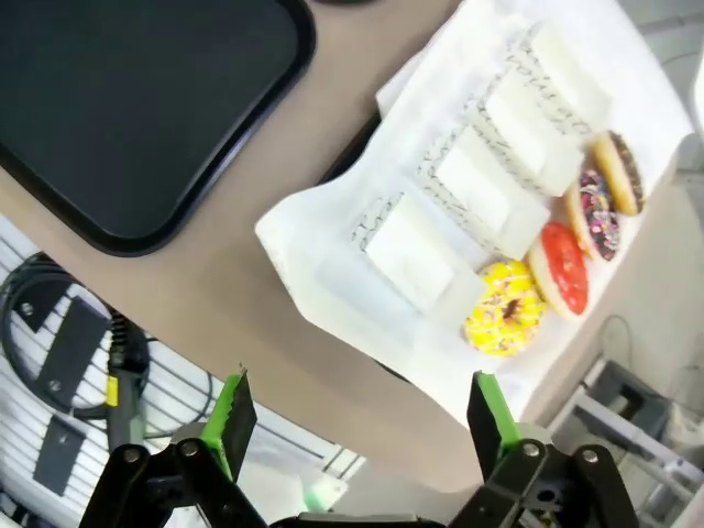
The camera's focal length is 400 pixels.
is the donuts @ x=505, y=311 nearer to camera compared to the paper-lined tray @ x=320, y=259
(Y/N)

N.

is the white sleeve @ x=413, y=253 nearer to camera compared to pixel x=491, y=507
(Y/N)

N.

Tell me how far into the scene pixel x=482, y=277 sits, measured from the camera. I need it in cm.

28.5 centimetres.

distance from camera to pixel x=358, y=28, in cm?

24.3 centimetres.

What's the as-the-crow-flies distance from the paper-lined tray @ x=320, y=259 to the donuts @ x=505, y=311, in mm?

153 millimetres.

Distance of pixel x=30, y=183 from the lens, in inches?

8.4 inches.

